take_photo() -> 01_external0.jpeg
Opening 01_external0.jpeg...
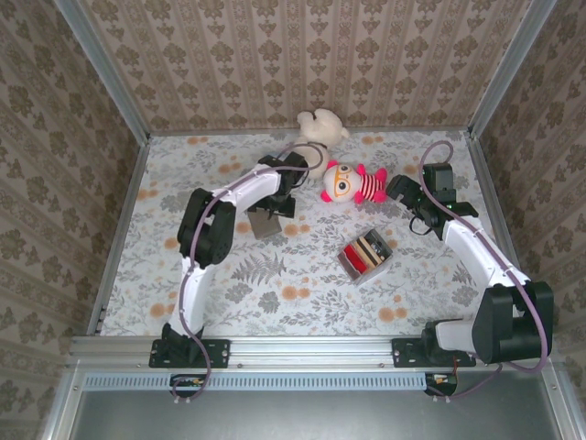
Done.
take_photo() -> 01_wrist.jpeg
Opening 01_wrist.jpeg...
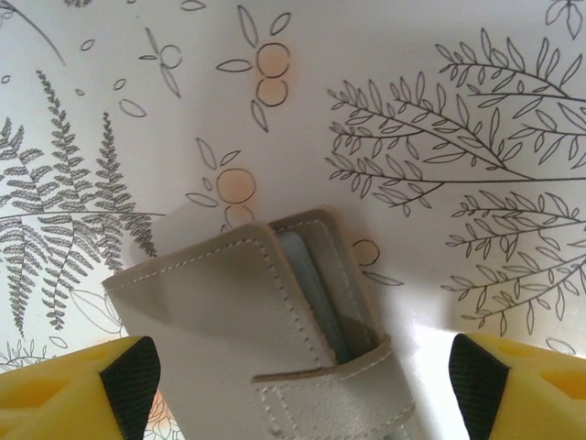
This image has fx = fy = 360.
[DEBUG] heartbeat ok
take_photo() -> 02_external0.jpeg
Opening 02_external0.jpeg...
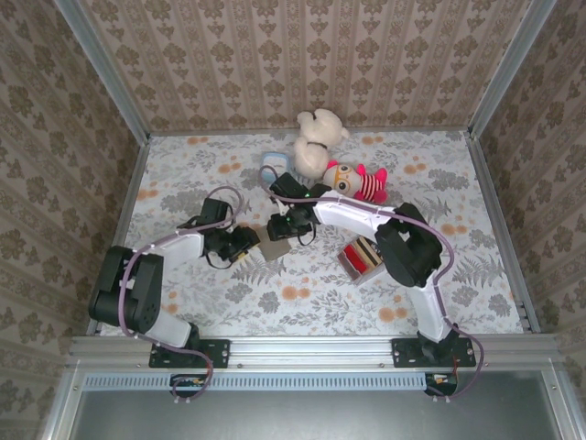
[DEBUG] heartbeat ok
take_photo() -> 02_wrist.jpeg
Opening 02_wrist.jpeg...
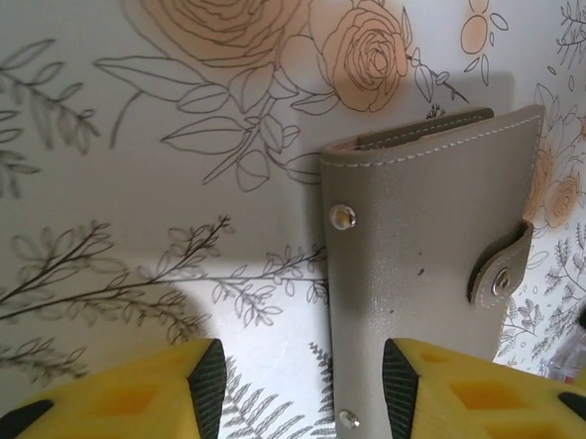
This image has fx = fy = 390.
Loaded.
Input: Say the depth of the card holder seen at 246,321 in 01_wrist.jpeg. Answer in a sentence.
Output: The distance from the camera to the card holder seen at 246,321 in 01_wrist.jpeg is 9.4 centimeters.
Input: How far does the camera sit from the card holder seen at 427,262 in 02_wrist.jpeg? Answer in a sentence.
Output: Relative to the camera, the card holder seen at 427,262 in 02_wrist.jpeg sits at a depth of 10.6 centimeters.
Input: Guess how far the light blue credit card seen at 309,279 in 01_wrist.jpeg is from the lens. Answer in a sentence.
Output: Looking through the camera, the light blue credit card seen at 309,279 in 01_wrist.jpeg is about 9.2 centimeters away.
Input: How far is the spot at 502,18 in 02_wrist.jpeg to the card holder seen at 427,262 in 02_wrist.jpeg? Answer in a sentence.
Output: The spot at 502,18 in 02_wrist.jpeg and the card holder seen at 427,262 in 02_wrist.jpeg are 8.3 centimeters apart.
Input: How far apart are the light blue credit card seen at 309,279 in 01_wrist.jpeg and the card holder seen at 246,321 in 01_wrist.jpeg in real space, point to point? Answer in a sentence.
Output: The card holder seen at 246,321 in 01_wrist.jpeg lies at a distance from the light blue credit card seen at 309,279 in 01_wrist.jpeg of about 2.0 centimeters.
